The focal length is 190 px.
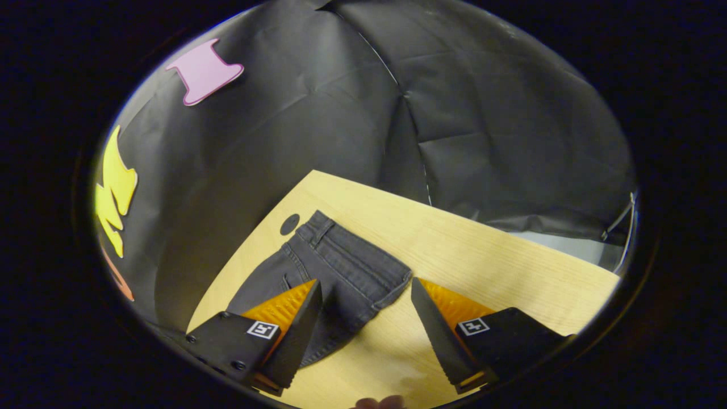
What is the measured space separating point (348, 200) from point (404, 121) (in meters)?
0.445

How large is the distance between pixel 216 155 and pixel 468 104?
75.1cm

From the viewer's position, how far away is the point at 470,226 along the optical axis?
169mm

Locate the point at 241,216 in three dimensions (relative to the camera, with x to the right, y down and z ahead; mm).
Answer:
(-320, 22, 401)

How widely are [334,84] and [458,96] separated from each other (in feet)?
1.299

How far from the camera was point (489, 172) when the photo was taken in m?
0.624

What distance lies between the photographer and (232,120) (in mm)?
302

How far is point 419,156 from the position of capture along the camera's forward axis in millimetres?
687

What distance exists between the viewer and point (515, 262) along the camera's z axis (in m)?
0.118

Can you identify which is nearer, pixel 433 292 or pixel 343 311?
pixel 433 292

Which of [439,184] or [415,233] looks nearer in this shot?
[415,233]

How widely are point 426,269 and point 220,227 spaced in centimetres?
47.5

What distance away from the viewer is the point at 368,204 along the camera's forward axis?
273 mm

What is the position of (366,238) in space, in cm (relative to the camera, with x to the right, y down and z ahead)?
(0.2, 4.2, 23.0)

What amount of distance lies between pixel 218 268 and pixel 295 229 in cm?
33.6

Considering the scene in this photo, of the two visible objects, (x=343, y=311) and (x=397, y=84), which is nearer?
(x=343, y=311)

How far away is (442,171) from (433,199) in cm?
19.3

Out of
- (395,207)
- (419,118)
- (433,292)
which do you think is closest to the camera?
(433,292)

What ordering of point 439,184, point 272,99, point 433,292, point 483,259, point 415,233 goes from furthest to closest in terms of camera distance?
point 439,184 → point 272,99 → point 415,233 → point 483,259 → point 433,292

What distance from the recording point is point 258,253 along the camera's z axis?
33.5 centimetres

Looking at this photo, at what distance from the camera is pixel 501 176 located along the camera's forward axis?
60.7 centimetres

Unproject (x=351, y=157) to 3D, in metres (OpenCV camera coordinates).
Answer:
(-0.039, -0.170, 0.510)

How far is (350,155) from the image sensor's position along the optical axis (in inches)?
19.96
